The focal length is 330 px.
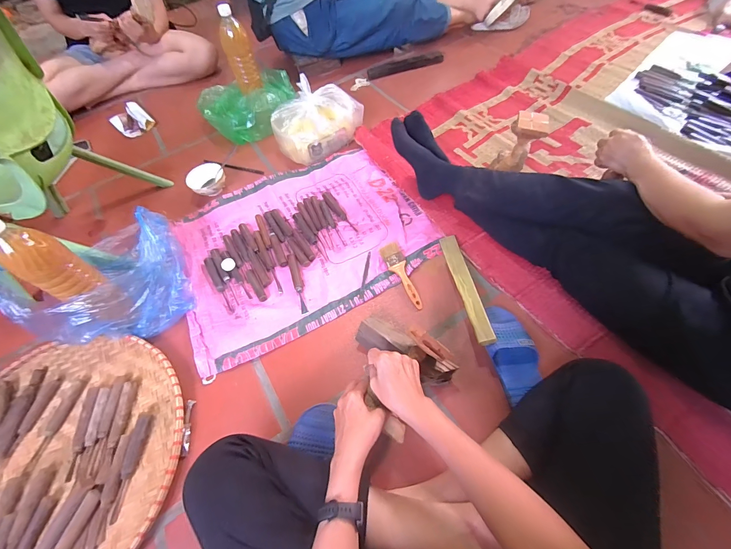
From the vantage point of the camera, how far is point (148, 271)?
712 millimetres

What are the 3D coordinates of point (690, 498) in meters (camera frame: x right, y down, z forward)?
(0.528, 0.363, 0.529)

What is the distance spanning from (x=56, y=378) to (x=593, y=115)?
5.198 ft

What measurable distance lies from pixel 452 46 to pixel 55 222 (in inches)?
60.08

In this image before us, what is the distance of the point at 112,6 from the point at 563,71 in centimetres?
173.7

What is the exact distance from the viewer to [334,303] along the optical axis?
0.74m

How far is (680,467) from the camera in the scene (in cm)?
53.5

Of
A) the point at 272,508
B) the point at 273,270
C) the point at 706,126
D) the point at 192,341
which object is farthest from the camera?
the point at 706,126

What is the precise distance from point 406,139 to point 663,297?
58.5cm

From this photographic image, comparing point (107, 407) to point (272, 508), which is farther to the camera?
point (107, 407)

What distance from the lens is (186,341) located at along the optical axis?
712 mm

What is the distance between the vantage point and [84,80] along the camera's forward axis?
122.2cm

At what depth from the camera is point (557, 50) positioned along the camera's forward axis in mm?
1257

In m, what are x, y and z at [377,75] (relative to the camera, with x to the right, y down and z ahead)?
(0.045, -0.770, 1.258)

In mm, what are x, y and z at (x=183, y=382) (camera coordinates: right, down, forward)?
(-366, 218, 656)

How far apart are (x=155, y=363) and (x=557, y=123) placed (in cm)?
126.6

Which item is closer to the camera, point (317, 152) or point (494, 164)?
point (494, 164)

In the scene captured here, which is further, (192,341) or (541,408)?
(192,341)

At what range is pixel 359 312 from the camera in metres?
0.72

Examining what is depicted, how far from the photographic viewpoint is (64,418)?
2.127 feet

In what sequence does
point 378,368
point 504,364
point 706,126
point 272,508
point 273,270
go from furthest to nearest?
1. point 706,126
2. point 273,270
3. point 504,364
4. point 378,368
5. point 272,508

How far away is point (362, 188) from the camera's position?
0.92m

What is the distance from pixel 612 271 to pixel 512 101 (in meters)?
0.74
